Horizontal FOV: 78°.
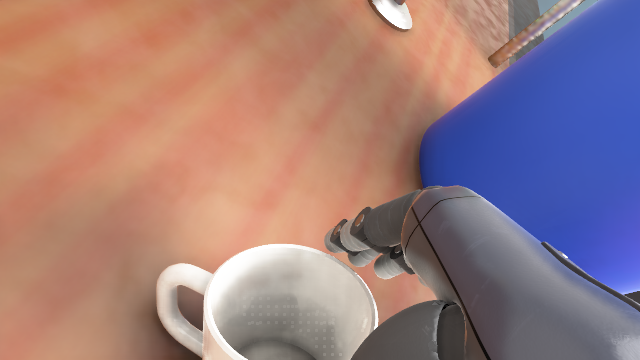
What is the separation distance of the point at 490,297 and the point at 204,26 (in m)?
0.350

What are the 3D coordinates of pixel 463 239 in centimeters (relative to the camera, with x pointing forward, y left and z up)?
(10.4, -3.8, -1.6)

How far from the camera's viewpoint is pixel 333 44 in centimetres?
47.0

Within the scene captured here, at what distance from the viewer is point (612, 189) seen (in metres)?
0.298

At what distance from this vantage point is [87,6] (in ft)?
0.978

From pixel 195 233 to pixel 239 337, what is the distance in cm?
7.3

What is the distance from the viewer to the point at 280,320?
0.241m

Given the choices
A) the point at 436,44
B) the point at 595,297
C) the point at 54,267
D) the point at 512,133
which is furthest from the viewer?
the point at 436,44

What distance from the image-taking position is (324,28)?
47.5cm

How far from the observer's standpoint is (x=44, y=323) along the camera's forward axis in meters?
0.196

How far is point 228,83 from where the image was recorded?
343mm

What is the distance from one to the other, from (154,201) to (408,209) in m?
0.178

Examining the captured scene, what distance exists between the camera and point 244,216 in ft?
0.950

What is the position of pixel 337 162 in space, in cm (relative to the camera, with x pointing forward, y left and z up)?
(37.5, -1.7, 1.7)

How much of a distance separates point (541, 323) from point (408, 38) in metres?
0.584

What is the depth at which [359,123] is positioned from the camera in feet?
1.393

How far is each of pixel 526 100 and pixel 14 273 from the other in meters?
0.384

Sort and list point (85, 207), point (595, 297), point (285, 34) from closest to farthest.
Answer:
point (595, 297) < point (85, 207) < point (285, 34)

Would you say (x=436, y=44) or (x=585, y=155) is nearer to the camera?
(x=585, y=155)

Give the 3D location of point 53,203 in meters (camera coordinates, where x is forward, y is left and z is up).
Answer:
(0.223, 0.150, -0.013)

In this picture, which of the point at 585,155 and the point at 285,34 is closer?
the point at 585,155

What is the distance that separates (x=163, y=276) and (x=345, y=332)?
0.330ft

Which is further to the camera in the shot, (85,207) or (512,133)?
(512,133)
